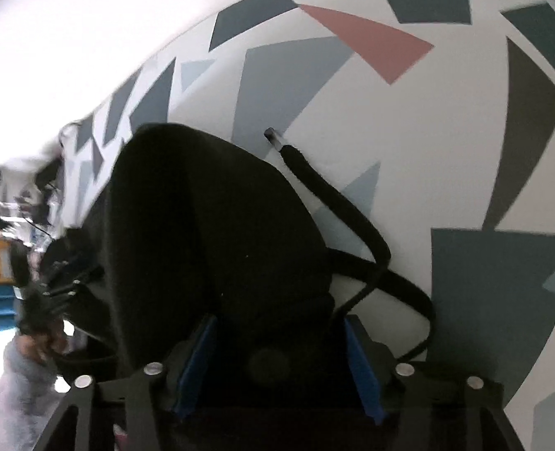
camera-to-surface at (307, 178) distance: 15 cm.
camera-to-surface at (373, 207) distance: 13 cm.
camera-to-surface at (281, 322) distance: 12 cm.
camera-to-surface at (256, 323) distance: 12 cm.
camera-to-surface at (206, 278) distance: 12 cm.
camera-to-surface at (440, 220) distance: 11 cm.
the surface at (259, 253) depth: 13 cm.
